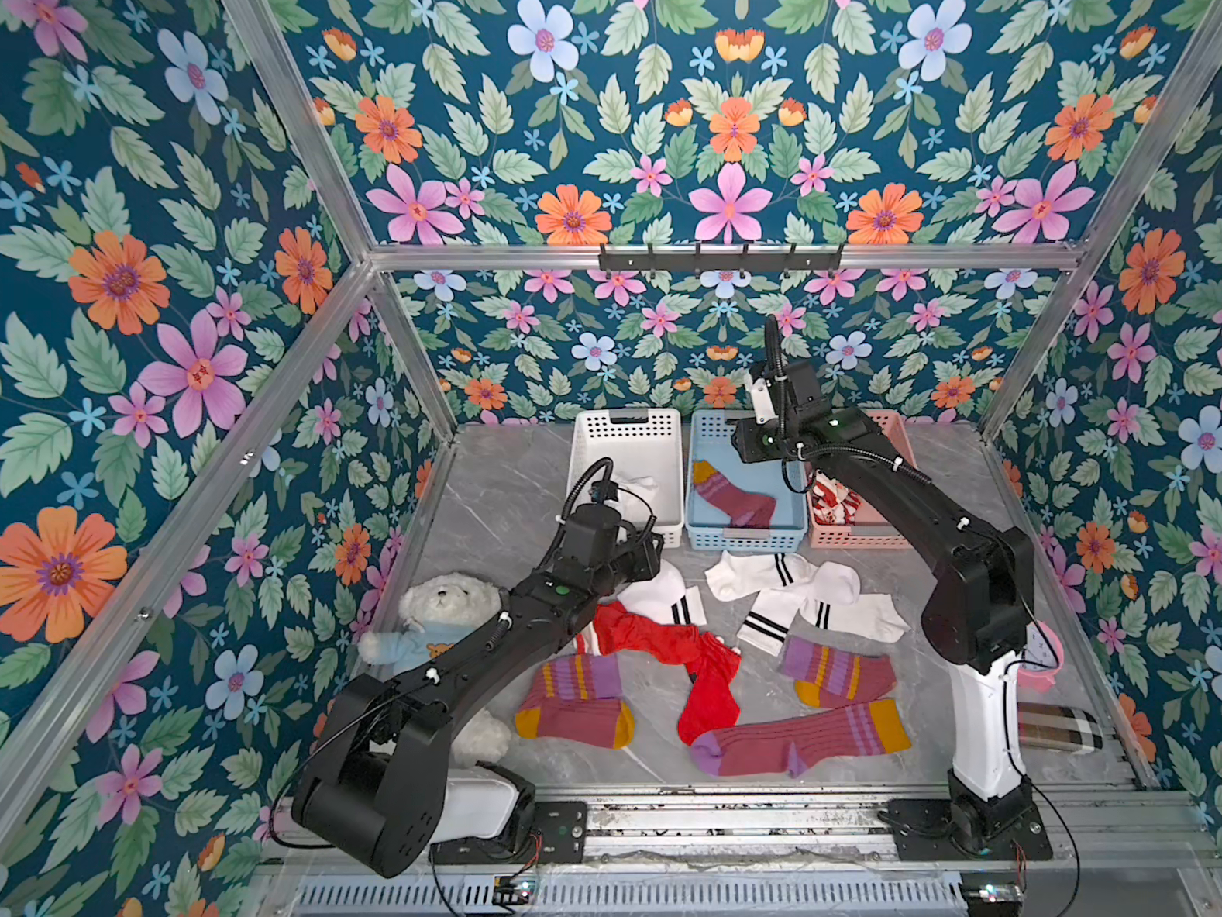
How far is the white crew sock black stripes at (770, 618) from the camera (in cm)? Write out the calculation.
Endpoints: (756, 648), (785, 589)
True span ≈ 11.1 cm
Apparent span = √((785 − 756)² + (648 − 589)²) = 66 px
Focal length ≈ 570 px
Distance from the camera = focal length × true span ÷ apparent span = 570 × 11.1 ÷ 66 = 95.9 cm
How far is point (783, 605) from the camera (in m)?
0.962
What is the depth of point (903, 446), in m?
1.093
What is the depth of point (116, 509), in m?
0.562
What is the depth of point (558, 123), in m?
0.800
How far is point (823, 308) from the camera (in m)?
1.052
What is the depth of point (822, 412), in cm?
72.3
